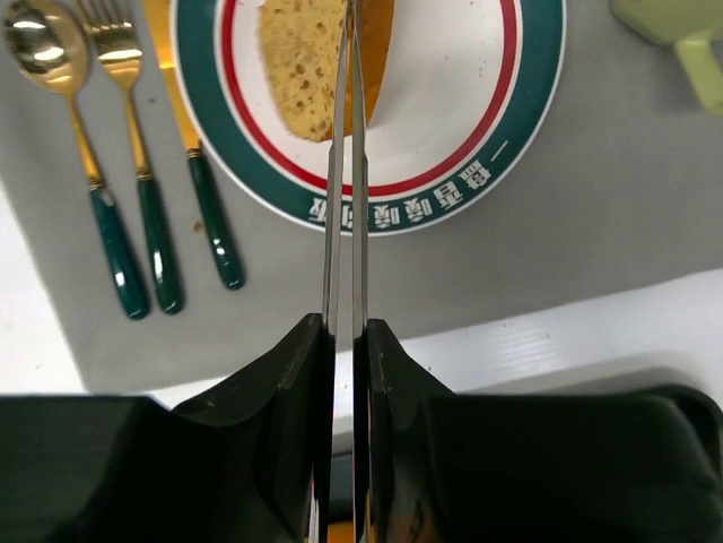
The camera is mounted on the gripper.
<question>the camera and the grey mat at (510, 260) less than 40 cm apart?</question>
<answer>Yep.</answer>
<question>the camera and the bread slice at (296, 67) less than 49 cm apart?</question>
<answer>Yep.</answer>
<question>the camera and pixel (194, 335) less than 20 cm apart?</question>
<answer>Nope.</answer>
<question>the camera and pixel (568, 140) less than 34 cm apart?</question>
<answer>Yep.</answer>
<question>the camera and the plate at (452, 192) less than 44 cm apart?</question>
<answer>Yep.</answer>
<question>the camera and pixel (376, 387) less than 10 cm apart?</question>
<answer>Yep.</answer>
